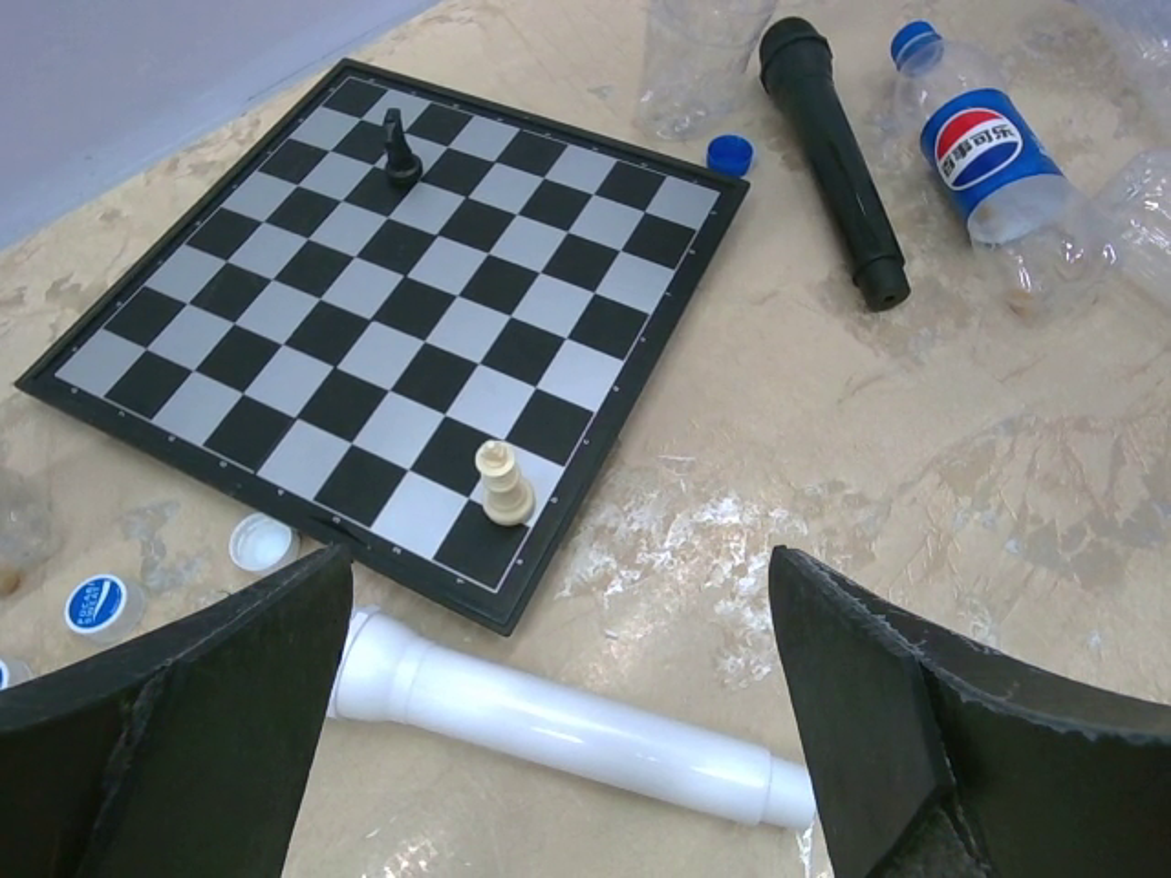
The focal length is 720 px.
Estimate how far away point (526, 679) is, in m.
0.302
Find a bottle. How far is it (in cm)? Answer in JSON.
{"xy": [1043, 246], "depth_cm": 41.0}
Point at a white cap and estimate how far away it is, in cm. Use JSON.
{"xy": [262, 544], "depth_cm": 35.3}
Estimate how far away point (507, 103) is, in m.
0.524
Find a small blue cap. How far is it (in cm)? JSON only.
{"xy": [729, 154], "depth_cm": 47.6}
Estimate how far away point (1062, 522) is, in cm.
36.3
